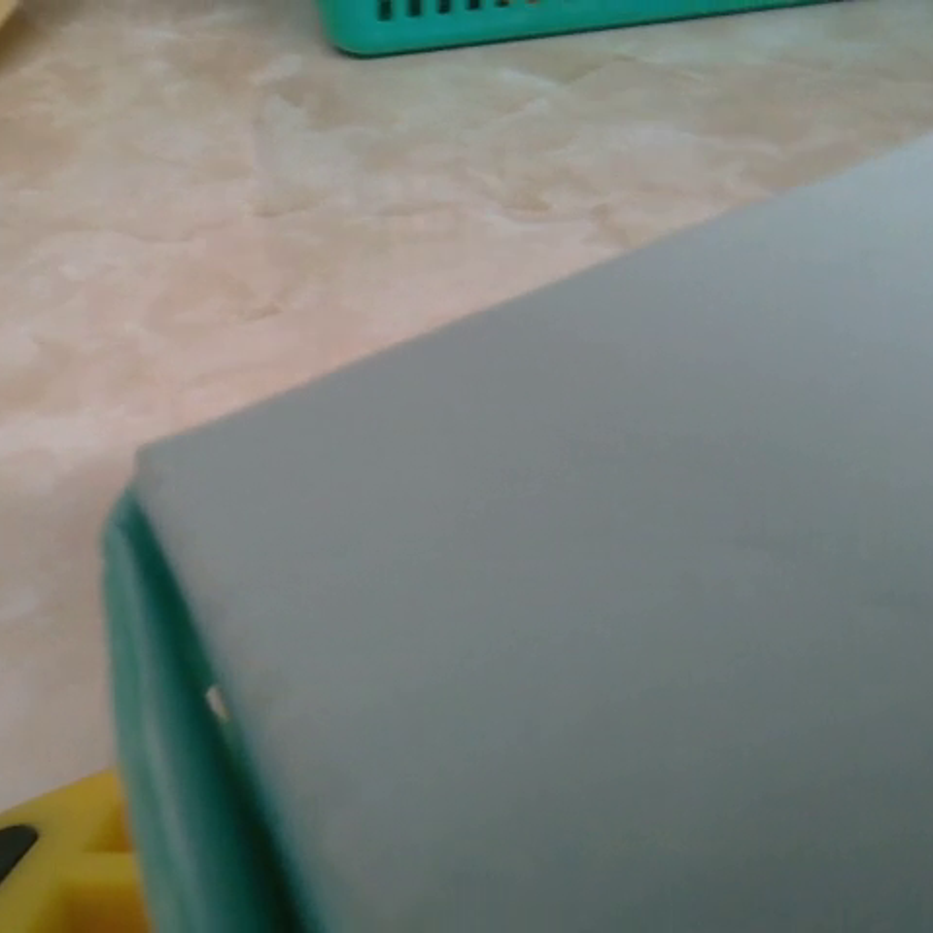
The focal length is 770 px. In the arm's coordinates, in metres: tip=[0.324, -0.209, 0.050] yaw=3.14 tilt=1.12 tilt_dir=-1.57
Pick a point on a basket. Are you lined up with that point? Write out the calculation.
Basket: pixel (424, 30)
Going straight down, the gripper lands at: (386, 752)
Offset right in the image ≈ 0.014 m
Offset up in the image ≈ 0.262 m
Image right, in the arm's axes = (cos(yaw), sin(yaw)) = (cos(3.14), sin(3.14)) = (-1.000, 0.002)
Image up, in the arm's axes = (-sin(yaw), cos(yaw)) = (-0.002, -1.000)
Move = offset right × image right + offset up × image up = 0.014 × (-1.000, 0.002) + 0.262 × (-0.002, -1.000) = (-0.015, -0.262) m
Target = tip + move = (0.324, -0.209) + (-0.015, -0.262) = (0.309, -0.471) m
Distance to move = √((-0.015)² + (-0.262)²) = 0.262 m
Lined up (within 0.02 m)? 0.262 ≥ 0.02, so no
